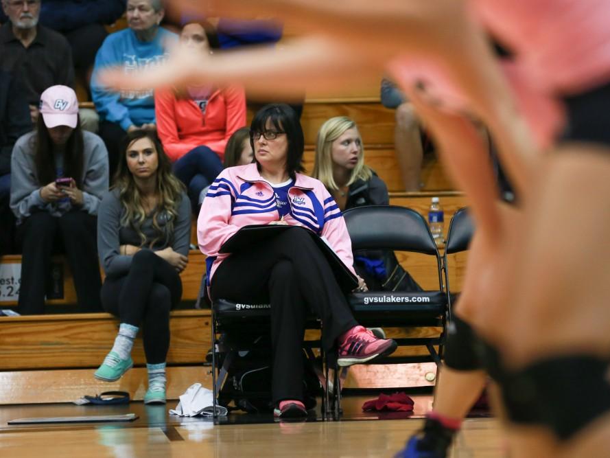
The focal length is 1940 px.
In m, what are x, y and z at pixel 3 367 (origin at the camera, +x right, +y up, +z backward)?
(-1.75, -0.80, -11.26)

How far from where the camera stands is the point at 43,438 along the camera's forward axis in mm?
8026

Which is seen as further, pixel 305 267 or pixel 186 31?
pixel 186 31

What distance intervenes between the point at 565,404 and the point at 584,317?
123 millimetres

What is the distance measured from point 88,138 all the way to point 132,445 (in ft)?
17.7

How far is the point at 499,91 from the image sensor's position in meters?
2.77

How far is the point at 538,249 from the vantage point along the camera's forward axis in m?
2.59

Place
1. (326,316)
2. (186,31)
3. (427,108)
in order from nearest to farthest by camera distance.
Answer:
(427,108), (326,316), (186,31)

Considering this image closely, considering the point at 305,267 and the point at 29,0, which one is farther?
the point at 29,0

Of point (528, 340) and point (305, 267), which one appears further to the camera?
point (305, 267)

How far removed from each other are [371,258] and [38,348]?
1.99 meters

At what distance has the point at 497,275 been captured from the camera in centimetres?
302

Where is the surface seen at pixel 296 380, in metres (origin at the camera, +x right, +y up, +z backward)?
(-0.04, -0.71, -9.11)

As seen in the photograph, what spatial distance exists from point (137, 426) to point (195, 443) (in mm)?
1110

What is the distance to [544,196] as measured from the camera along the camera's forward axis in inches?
103

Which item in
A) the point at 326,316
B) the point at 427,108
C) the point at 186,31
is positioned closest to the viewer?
the point at 427,108

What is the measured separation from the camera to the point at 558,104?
2941mm

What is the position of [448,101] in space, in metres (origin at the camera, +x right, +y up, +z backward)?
(0.23, 0.20, -3.10)

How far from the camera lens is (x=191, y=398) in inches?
376

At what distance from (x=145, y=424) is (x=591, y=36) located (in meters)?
6.16

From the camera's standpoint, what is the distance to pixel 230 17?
8.54 ft

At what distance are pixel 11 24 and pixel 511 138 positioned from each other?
11888 mm

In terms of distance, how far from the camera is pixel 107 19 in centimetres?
1521
